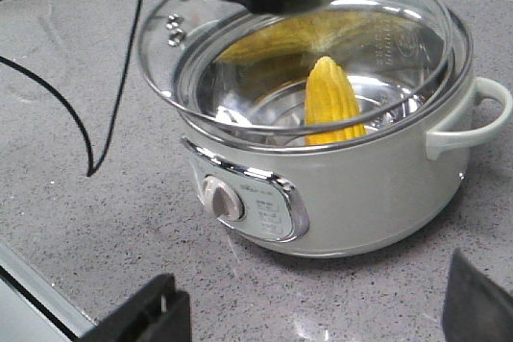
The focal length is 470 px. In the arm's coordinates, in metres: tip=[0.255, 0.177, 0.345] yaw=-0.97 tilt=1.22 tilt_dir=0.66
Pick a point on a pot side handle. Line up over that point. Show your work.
Pot side handle: pixel (440, 140)
Going straight down, the gripper lands: below the picture
Gap right in the picture ~ 0.070 m
Gap up in the picture ~ 0.184 m
Picture right, in the arm's axes = (cos(yaw), sin(yaw)) = (cos(-0.97), sin(-0.97)) = (0.565, -0.825)
Picture up, in the arm's axes = (-sin(yaw), cos(yaw)) = (0.825, 0.565)
Move = gap right * picture right + gap up * picture up = 0.070 * (0.565, -0.825) + 0.184 * (0.825, 0.565) = (0.191, 0.046) m
Goal = tip + move = (0.255, 0.177) + (0.191, 0.046) = (0.446, 0.223) m
Length of the move = sqrt(0.191**2 + 0.046**2) = 0.196 m
Lined up already (within 0.02 m)? 0.196 >= 0.02, so no
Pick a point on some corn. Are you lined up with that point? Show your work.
Corn: pixel (331, 102)
Going straight down, the gripper lands: below the picture
Gap right in the picture ~ 0.000 m
Gap up in the picture ~ 0.278 m
Picture right, in the arm's axes = (cos(yaw), sin(yaw)) = (cos(-0.97), sin(-0.97)) = (0.565, -0.825)
Picture up, in the arm's axes = (-sin(yaw), cos(yaw)) = (0.825, 0.565)
Move = gap right * picture right + gap up * picture up = 0.000 * (0.565, -0.825) + 0.278 * (0.825, 0.565) = (0.229, 0.157) m
Goal = tip + move = (0.255, 0.177) + (0.229, 0.157) = (0.484, 0.334) m
Length of the move = sqrt(0.229**2 + 0.157**2) = 0.278 m
Lined up (within 0.02 m)? 0.278 >= 0.02, so no
